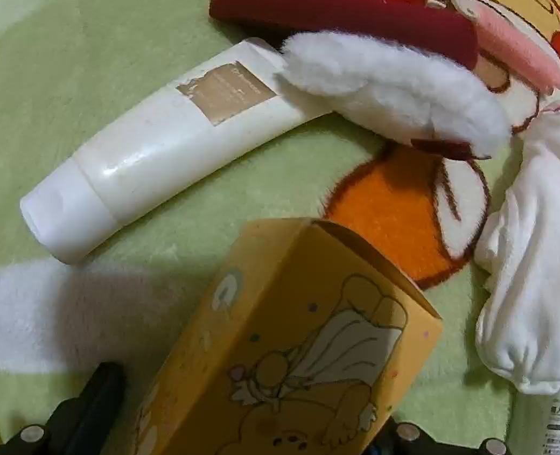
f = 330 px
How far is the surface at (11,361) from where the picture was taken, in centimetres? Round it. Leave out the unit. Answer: 7
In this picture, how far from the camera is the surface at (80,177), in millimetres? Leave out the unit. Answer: 70
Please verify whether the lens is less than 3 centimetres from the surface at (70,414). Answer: No.
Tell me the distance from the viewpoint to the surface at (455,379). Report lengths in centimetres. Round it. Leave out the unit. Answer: 9
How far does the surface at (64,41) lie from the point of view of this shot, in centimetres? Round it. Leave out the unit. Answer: 9
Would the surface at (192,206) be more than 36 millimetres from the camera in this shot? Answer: Yes.
